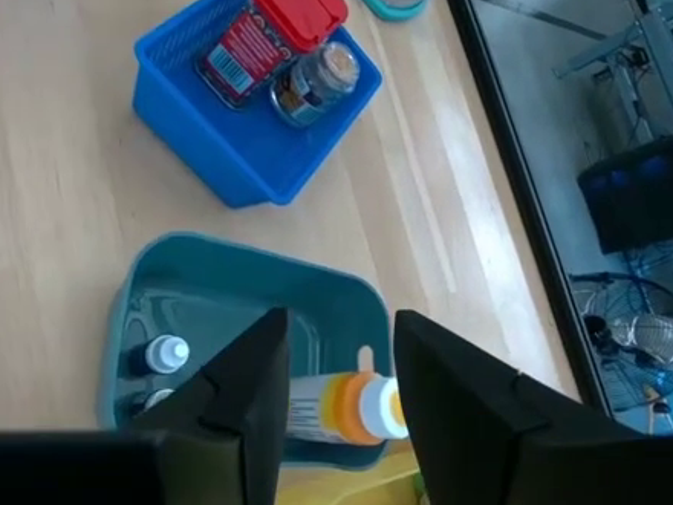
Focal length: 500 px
Question: Which side of the jaws is the blue plastic basket near (208,136) on in the picture, left or right?
[A] left [B] right
Answer: [A] left

Question: Assuming the fingertips can cover 10 centimetres in a straight line, is the red-capped jar near (294,13) close enough for them to reach?
[A] Yes [B] No
Answer: [B] No

Question: To reach the teal plastic bin near (205,282), which way would the orange-and-yellow bottle near (344,404) need to slide across the image, right or left?
[A] left [B] right
Answer: [A] left

Question: For the teal plastic bin near (205,282) to reach the blue plastic basket near (208,136), which vertical direction in the image does it need to move?
[A] down [B] up
Answer: [B] up

Question: Does the orange-and-yellow bottle near (344,404) need to move down or up in the image so that it reaches the teal plastic bin near (205,282)?
[A] down [B] up
Answer: [B] up

